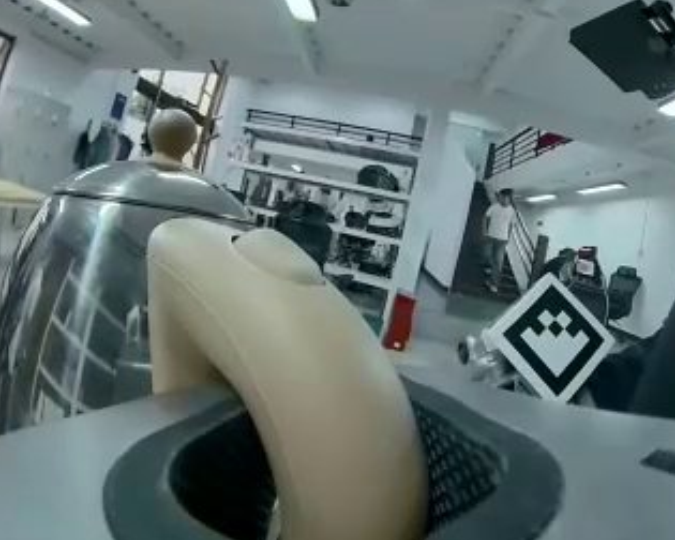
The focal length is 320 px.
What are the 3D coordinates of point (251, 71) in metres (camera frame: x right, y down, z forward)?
(-1.091, -2.479, 3.517)

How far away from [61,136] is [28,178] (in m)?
0.822

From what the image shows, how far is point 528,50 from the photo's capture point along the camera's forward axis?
219.8cm

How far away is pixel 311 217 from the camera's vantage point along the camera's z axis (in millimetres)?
2301

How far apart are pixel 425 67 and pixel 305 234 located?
2.388 meters

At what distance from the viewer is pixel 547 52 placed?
2.134 m

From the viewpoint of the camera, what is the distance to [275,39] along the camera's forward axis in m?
3.004

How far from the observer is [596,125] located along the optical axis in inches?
119.72

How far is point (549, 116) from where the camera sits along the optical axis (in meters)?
3.105

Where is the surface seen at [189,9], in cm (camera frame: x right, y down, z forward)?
(-157.0, -268.0, 252.8)

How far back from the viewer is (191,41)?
3288mm

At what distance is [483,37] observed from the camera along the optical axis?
2.225m

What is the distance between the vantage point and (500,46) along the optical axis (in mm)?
2273

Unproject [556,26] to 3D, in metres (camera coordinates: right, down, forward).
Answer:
(1.725, -1.794, 1.784)
